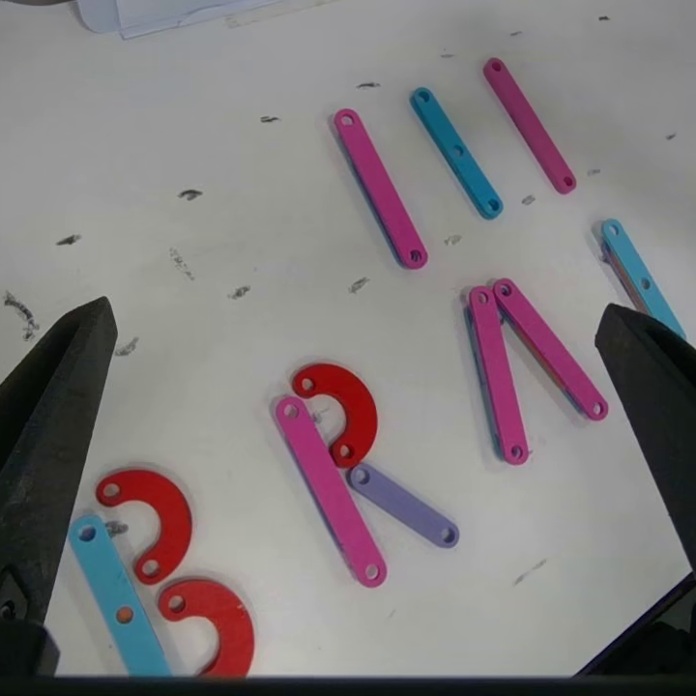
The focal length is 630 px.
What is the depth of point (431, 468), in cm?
43.0
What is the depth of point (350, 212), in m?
0.458
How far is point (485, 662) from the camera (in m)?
0.409
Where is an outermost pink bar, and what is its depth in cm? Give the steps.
Position in the image: (295, 421)
Opposite edges: (283, 398), (377, 585)
Size in pixels = sqrt((377 - 283)**2 + (585 - 398)**2) = 209 px
Physical size ~ 13.2 cm
Depth = focal length * physical size / size in pixels = 630 * 13.2 / 209 = 39.8 cm
